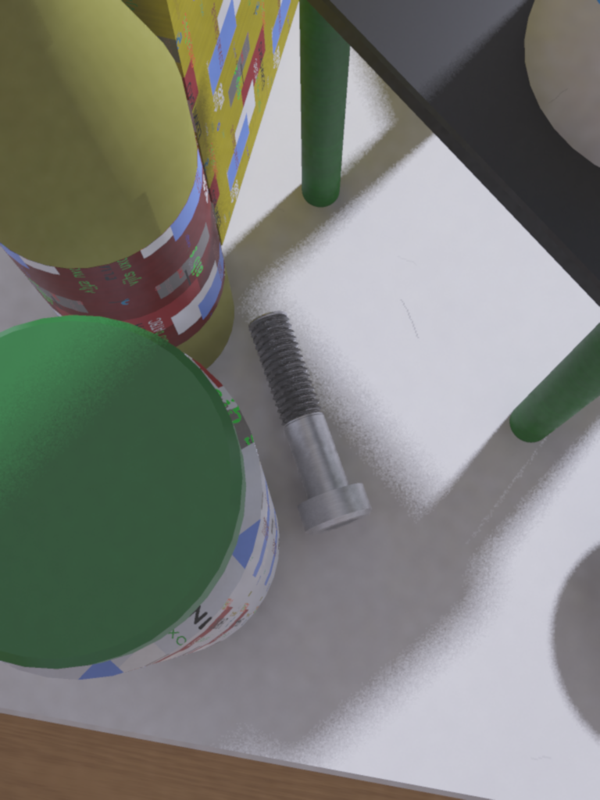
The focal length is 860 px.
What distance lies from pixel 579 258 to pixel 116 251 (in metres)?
0.111

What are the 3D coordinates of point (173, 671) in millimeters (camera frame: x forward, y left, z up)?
(301, 44, -95)

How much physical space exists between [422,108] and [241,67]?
0.105 m

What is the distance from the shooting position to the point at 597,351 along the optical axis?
0.742 feet

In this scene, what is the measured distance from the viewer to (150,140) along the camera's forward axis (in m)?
0.189

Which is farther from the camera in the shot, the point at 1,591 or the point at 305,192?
the point at 305,192

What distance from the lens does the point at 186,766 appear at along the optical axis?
1.004 m

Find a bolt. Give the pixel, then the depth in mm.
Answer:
(306, 430), 301 mm

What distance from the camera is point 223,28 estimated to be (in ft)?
0.857

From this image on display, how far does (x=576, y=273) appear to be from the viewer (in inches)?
8.07

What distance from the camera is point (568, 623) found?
30.4 centimetres

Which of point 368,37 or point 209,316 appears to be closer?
point 368,37

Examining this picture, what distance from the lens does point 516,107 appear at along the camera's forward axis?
0.212 metres

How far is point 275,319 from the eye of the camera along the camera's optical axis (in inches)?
12.30

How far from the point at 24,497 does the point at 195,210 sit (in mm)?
96

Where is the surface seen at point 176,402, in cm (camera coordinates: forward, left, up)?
(17.5, 2.5, -0.1)

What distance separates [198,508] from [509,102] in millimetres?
127

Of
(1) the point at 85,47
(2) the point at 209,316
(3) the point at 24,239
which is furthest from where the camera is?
(2) the point at 209,316
